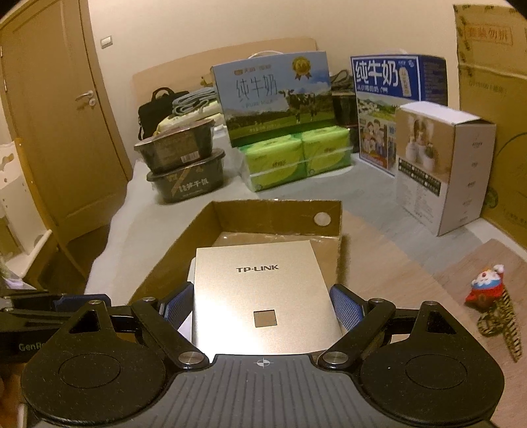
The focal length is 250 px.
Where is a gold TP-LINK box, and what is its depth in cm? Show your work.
Pixel: (260, 296)
Endpoints: (193, 305), (329, 294)
Apparent size = √((329 - 193)² + (305 - 294)²) = 136 px
True size ≈ 7.6 cm
Depth = focal length × true size / apparent size = 250 × 7.6 / 136 = 14.0 cm
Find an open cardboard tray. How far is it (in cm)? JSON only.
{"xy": [280, 214], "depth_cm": 38.1}
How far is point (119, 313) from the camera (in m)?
0.080
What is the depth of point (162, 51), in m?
1.216
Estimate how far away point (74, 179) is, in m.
1.429
